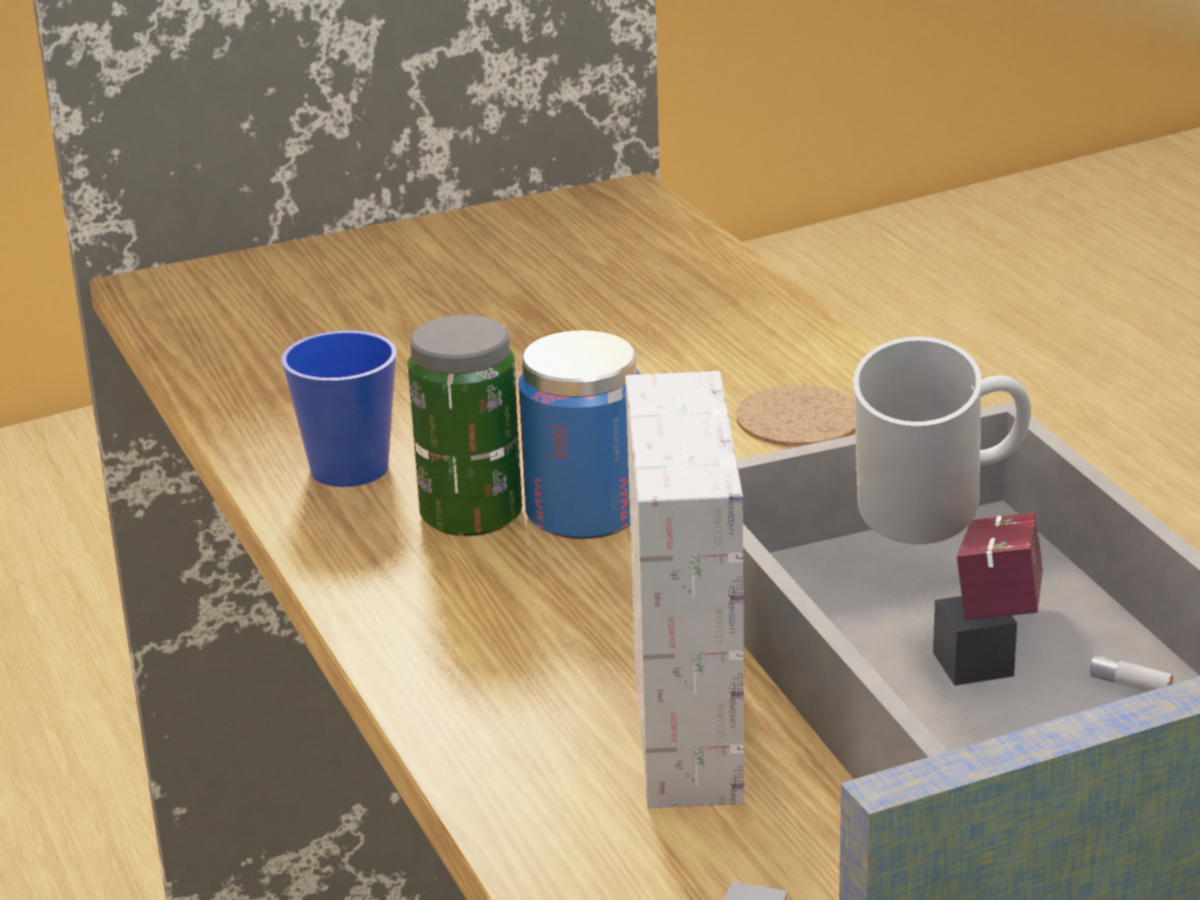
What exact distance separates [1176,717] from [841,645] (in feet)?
1.850

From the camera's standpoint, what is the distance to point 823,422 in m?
1.839

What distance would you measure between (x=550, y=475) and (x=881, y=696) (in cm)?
38.0

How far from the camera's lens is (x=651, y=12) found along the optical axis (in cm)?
226.4

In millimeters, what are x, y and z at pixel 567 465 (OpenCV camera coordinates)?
(-23, 11, 1666)

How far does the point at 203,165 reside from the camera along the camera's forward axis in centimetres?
214.4

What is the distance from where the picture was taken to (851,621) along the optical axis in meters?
1.584

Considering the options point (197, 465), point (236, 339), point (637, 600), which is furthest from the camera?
point (236, 339)

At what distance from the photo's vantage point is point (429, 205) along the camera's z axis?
2.253 metres

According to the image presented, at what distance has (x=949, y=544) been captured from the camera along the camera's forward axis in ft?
5.477

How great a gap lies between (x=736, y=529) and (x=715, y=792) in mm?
178

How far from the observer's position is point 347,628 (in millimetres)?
1603

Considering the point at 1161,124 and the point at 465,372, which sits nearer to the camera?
the point at 465,372

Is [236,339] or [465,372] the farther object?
[236,339]

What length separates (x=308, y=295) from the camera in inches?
82.56

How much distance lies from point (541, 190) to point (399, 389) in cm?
43.5

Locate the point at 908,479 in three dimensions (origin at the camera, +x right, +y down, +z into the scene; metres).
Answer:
(0.198, 0.019, 1.530)
